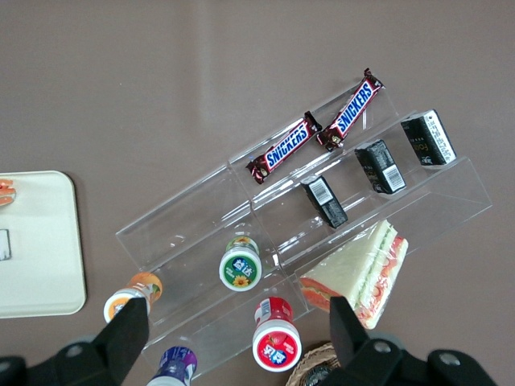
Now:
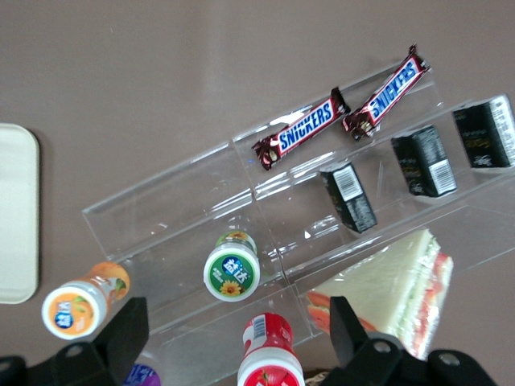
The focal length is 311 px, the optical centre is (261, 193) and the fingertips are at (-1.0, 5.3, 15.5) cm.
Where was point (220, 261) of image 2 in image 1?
[230, 262]
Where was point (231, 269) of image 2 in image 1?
[239, 267]
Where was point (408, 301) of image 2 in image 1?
[367, 276]
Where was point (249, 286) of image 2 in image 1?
[254, 278]
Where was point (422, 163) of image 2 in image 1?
[377, 169]
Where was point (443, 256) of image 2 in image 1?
[399, 239]
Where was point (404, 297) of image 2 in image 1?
[363, 273]
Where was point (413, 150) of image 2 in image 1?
[369, 160]
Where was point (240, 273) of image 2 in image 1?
[246, 269]
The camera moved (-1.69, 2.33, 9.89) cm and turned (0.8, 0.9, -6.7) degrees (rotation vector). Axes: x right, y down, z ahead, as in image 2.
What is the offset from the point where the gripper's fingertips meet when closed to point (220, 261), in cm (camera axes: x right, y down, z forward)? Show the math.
Match in image 1: (230, 262)
Lens distortion: small
With the camera's turn undone = (230, 262) rotated by (-0.8, -0.9, 6.7) degrees = (217, 262)
Disparity in x = 217 − 220 = -3 px, too small to triangulate
Depth ≈ 30.2 cm
Right of the camera = (x − centre x) × depth / focal length = (220 − 261) × 30.2 / 311 = -4.0 cm
Down from the camera = (y − centre y) × depth / focal length = (261 − 193) × 30.2 / 311 = 6.6 cm
Offset = (right, down, depth) − fingertips = (-4.0, 6.6, 30.2) − (-1.0, 5.3, 15.5) = (-3.0, 1.3, 14.7) cm
Between the fingers? no
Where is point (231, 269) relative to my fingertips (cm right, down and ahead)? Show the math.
Match in image 1: (239, 267)
Lens distortion: small
With the camera's turn undone = (239, 267) rotated by (-0.8, -0.9, 6.7) degrees = (225, 268)
Disparity in x = 225 − 231 = -6 px, too small to triangulate
Depth ≈ 30.3 cm
Right of the camera = (x − centre x) × depth / focal length = (231 − 261) × 30.3 / 311 = -2.9 cm
Down from the camera = (y − centre y) × depth / focal length = (269 − 193) × 30.3 / 311 = 7.4 cm
Offset = (right, down, depth) − fingertips = (-2.9, 7.4, 30.3) − (-1.0, 5.3, 15.5) = (-1.9, 2.1, 14.8) cm
Between the fingers? no
